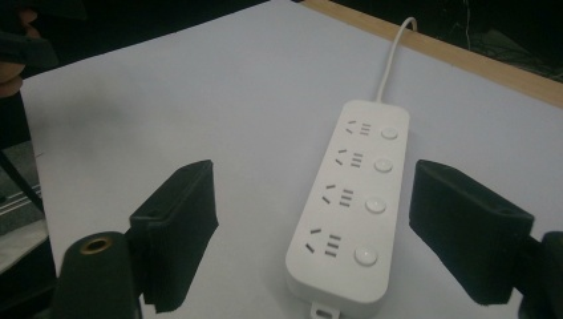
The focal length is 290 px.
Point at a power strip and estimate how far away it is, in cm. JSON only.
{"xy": [340, 247], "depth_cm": 19.5}
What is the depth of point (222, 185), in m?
0.278
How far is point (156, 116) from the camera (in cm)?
35.8
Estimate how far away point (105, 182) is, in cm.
28.7
